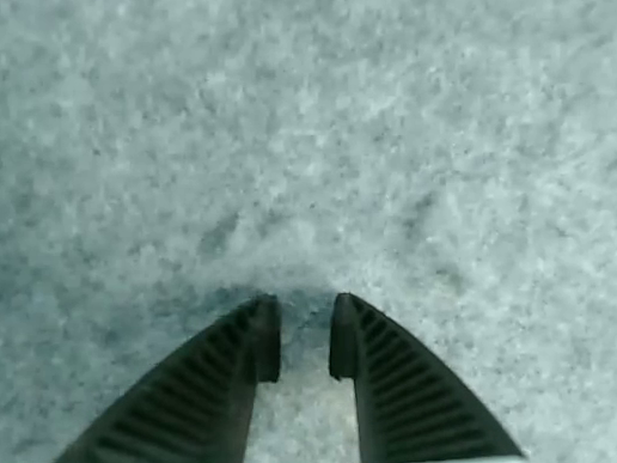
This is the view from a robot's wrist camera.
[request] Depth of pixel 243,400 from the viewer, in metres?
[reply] About 0.101 m
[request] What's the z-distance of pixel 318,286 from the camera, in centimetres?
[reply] About 12.4 cm
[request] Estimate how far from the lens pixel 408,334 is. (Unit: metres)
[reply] About 0.107 m
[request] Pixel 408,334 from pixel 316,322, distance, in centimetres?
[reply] About 2.5 cm
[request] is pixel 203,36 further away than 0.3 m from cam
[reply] No
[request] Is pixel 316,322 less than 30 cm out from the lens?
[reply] Yes
